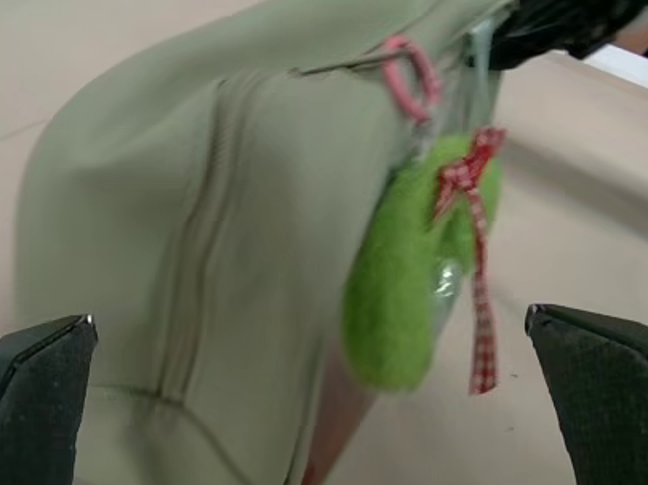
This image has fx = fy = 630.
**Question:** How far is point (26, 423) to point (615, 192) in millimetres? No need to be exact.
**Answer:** 484

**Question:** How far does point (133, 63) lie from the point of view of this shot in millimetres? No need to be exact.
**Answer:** 177

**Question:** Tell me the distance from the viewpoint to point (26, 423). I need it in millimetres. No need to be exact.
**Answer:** 70

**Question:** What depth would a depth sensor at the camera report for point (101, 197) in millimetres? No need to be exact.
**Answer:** 156

